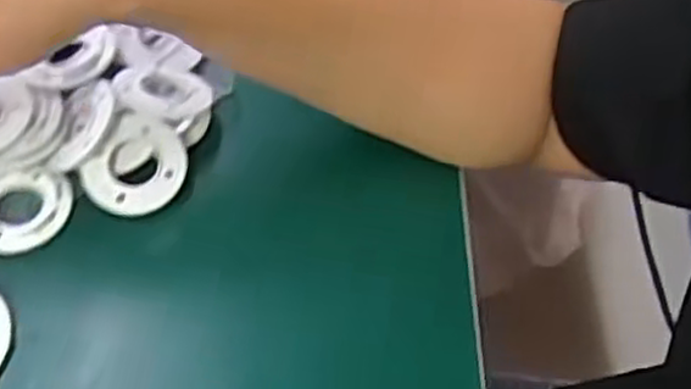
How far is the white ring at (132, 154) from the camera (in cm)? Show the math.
Edges: (169, 126), (103, 210)
Actual size ≈ 4.7 cm
Size in pixels = √((169 - 103)² + (210 - 126)²) = 107 px
Focal length ≈ 870 px
Depth = focal length × actual size / size in pixels = 870 × 4.7 / 107 = 38.2 cm
